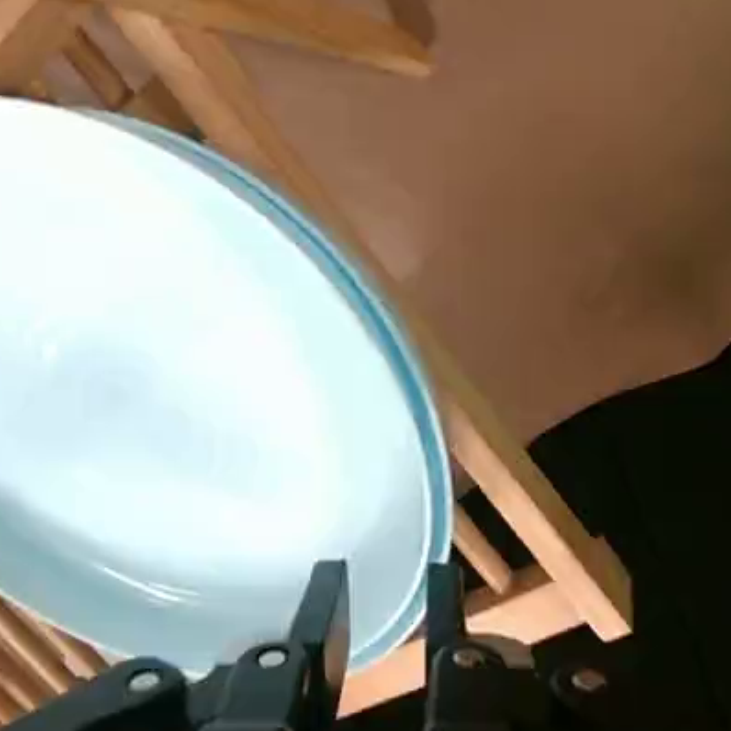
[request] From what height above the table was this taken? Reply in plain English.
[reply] The camera is at 12.4 inches.
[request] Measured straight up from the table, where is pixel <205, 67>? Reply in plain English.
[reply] Its height is 5.8 inches.
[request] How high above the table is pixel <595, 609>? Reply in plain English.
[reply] Its height is 10.6 inches.
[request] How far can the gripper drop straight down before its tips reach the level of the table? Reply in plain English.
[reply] The drop is 10.6 inches.
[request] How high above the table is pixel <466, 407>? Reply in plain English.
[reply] Its height is 8.7 inches.
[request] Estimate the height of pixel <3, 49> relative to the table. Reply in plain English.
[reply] It's 5.7 inches up.
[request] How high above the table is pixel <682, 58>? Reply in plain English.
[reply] It's 0.0 inches up.
